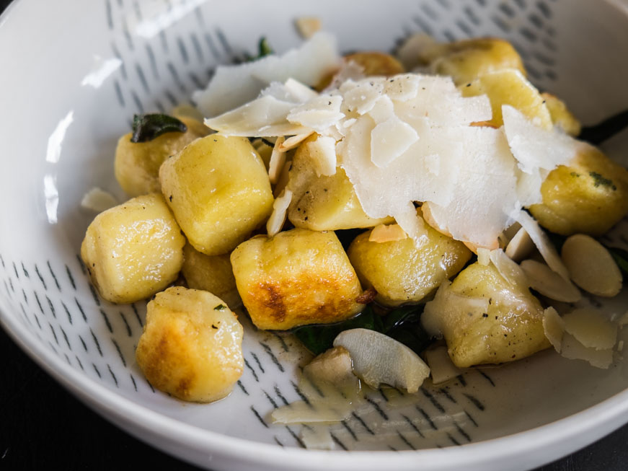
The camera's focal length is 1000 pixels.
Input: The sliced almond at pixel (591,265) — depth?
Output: It's about 9.4 inches away.
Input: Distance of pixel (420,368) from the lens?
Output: Around 8.7 inches.
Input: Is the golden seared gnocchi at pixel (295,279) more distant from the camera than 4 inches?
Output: yes
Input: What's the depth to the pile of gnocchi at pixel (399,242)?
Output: That's 9.0 inches.
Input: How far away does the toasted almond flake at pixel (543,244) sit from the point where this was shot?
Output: That's 9.3 inches.
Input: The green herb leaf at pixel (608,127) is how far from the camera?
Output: Looks like 10.6 inches.
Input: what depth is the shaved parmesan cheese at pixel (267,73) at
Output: That's 10.5 inches.
